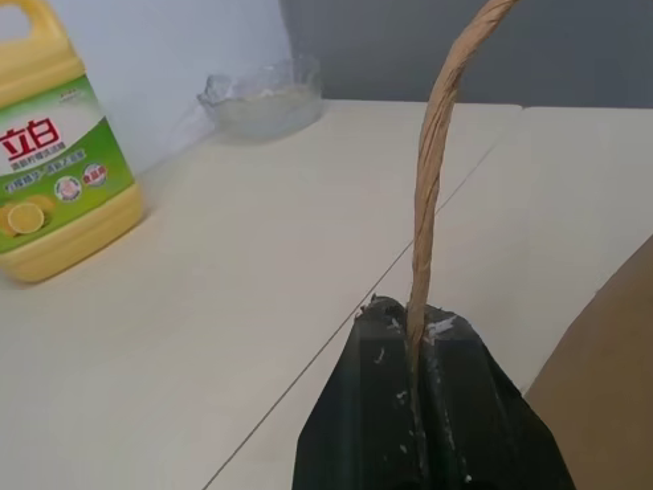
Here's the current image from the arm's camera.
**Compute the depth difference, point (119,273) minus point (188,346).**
4.2 inches, approximately.

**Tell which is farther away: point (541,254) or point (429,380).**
Point (541,254) is the more distant one.

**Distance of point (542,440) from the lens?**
It's roughly 2.4 inches from the lens.

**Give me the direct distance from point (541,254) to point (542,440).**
Straight line: 12.2 inches.

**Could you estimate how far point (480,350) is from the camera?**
Roughly 2.8 inches.

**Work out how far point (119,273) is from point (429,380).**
About 17.3 inches.

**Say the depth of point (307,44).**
I'd say 30.1 inches.

